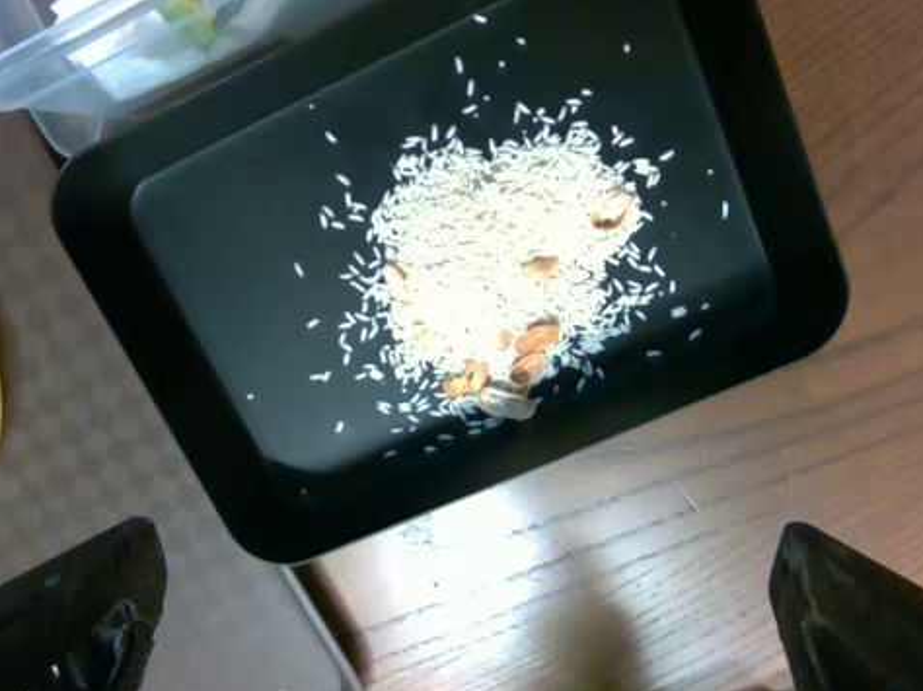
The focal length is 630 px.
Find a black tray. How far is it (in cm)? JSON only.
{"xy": [189, 199], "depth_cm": 27.5}
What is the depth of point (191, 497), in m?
0.308
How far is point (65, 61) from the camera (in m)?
0.182
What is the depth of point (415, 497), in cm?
28.2
